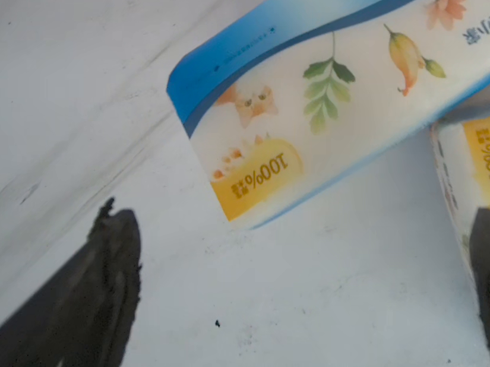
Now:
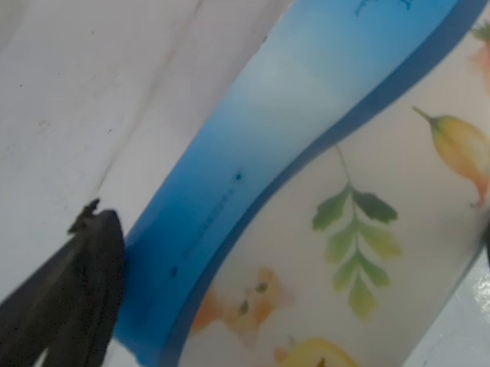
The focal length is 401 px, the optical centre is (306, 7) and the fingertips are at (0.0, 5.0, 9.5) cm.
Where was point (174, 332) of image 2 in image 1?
[205, 100]
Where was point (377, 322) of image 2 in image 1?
[324, 140]
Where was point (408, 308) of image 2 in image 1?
[343, 137]
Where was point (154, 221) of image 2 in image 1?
[213, 41]
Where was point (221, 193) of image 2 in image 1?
[259, 35]
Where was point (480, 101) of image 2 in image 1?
[422, 31]
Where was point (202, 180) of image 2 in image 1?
[251, 26]
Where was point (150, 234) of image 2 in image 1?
[208, 46]
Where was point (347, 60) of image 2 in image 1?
out of view
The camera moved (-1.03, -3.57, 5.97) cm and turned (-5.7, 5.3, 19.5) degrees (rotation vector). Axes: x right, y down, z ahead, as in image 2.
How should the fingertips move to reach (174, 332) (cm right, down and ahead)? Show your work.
Match in image 1: (205, 100)
Lens distortion: small
Corrected for the turn = (205, 100) rotated by (5.7, -5.3, -19.5) degrees = (199, 96)
Parallax in y = 96 - 332 = -236 px
Pixels from centre = 96 - 7 = 89 px
Depth = (focal length * move down - pixels from centre * move ahead) / parallax = (401 * (-3.57) - 89 * 5.97) / (-236) = (-1431.57 - 531.33) / (-236) = -1962.9 / (-236) = 8.3 cm
Right of the camera ≈ -2.7 cm
Down from the camera ≈ 6.3 cm
From the fingertips = (right, down, depth) - fingertips = (-2.7, 6.3, 8.3) - (0.0, 5.0, 9.5) = (-2.7, 1.3, -1.2) cm
Between the fingers? maybe
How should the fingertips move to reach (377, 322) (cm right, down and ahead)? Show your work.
Match in image 1: (324, 140)
Lens distortion: small
Corrected for the turn = (324, 140) rotated by (5.7, -5.3, -19.5) degrees = (323, 90)
Parallax in y = 90 - 322 = -232 px
Pixels from centre = 90 - 7 = 83 px
Depth = (focal length * move down - pixels from centre * move ahead) / parallax = (401 * (-3.57) - 83 * 5.97) / (-232) = (-1431.57 - 495.51) / (-232) = -1927.08 / (-232) = 8.3 cm
Right of the camera ≈ 1.5 cm
Down from the camera ≈ 6.1 cm
From the fingertips = (right, down, depth) - fingertips = (1.5, 6.1, 8.3) - (0.0, 5.0, 9.5) = (1.5, 1.1, -1.2) cm
Between the fingers? yes
